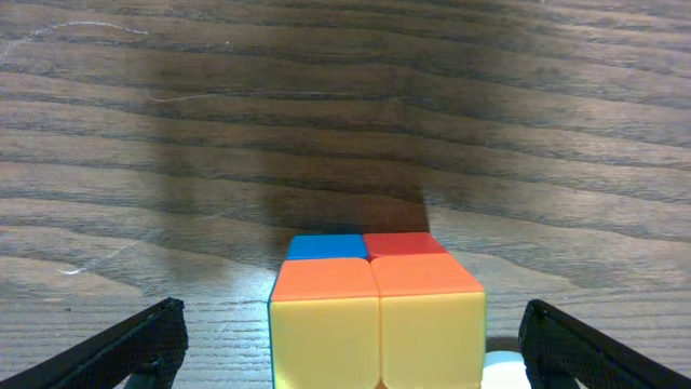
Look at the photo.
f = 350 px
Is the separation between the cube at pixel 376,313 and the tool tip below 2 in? yes
